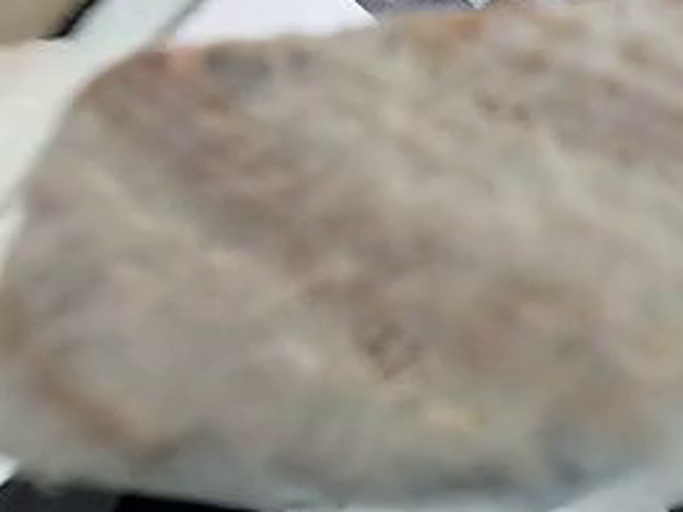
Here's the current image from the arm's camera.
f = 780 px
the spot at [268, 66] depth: 0.063 m.
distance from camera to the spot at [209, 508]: 0.069 m.
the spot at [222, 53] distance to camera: 0.065 m.
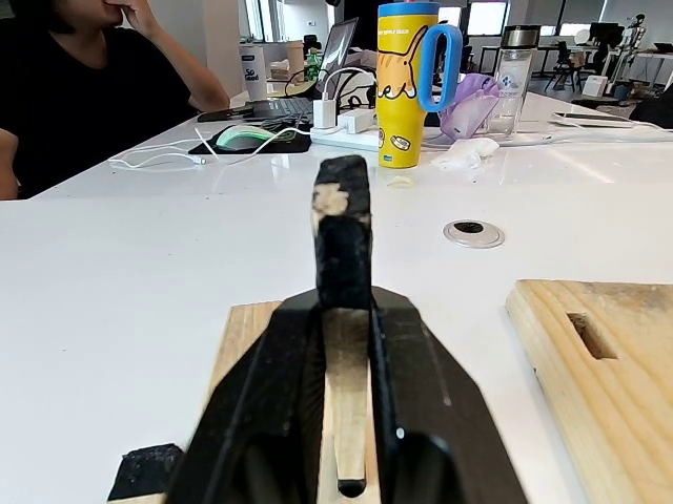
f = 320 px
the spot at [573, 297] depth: 0.208 m.
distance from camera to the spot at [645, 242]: 0.309 m.
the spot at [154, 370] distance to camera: 0.198 m.
